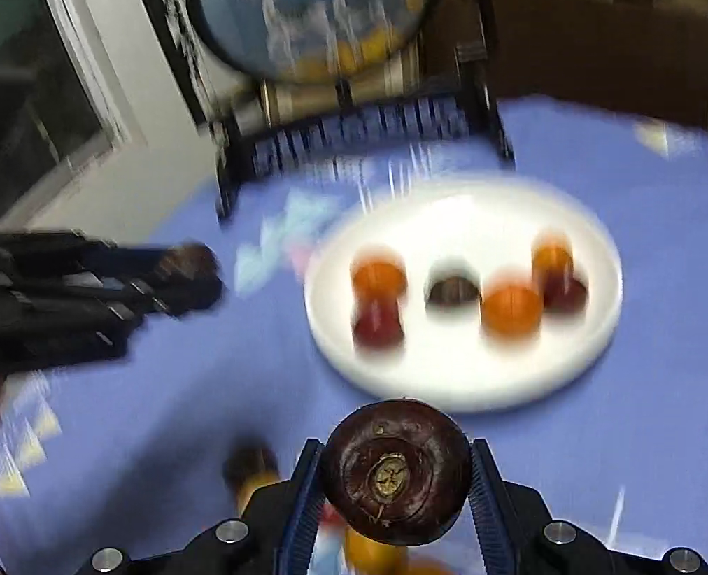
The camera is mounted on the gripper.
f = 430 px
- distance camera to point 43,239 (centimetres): 17.7
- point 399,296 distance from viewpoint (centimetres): 34.3
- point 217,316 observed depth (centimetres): 42.0
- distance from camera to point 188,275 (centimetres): 19.6
